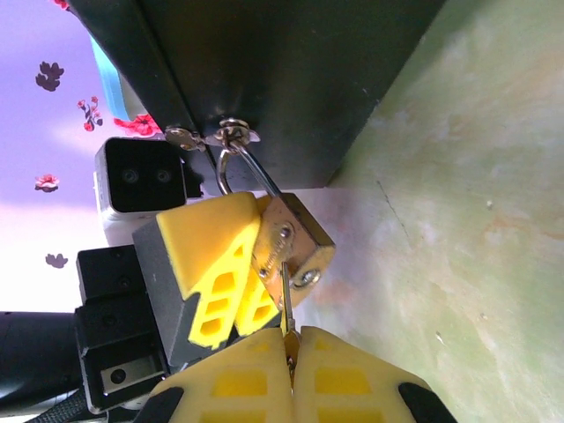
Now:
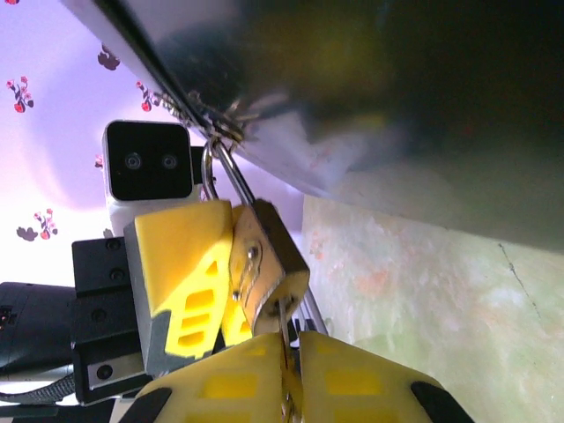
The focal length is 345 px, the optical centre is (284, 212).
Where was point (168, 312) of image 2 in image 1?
moved
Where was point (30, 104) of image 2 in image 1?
out of view
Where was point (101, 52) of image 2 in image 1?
[39, 73]
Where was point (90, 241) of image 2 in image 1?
moved
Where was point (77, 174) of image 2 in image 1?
[16, 199]
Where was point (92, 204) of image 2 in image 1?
[32, 228]
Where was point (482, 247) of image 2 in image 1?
[367, 190]
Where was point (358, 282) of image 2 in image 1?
hidden
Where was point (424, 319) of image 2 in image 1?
[337, 281]
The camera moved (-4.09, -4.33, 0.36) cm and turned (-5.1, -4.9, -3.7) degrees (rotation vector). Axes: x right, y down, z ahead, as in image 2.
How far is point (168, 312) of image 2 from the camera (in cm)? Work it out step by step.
Match in image 1: it moved, so can't triangulate
Estimated depth ≈ 10.5 cm
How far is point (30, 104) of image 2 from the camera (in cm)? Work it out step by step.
Match in image 1: out of view, so can't triangulate
Estimated depth ≈ 68.0 cm
